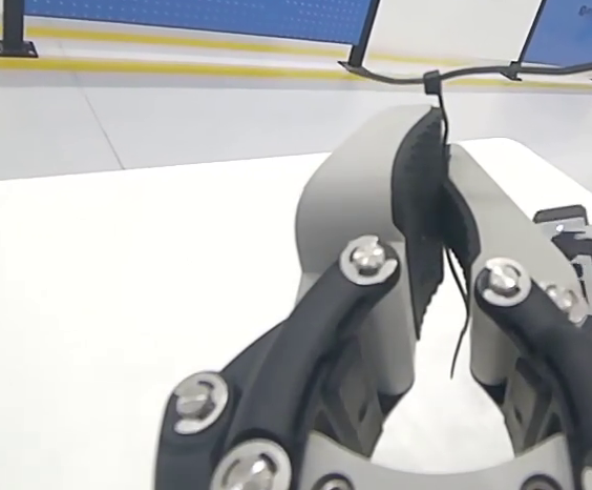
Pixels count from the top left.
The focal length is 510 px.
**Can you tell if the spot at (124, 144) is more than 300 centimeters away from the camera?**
no

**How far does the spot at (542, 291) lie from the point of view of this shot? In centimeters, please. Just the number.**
8.2

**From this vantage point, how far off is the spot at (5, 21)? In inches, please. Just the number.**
70.2

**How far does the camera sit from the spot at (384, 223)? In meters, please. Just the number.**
0.104

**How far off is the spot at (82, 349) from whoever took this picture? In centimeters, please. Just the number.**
34.8

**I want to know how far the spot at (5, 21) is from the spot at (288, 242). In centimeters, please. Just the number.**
178.4

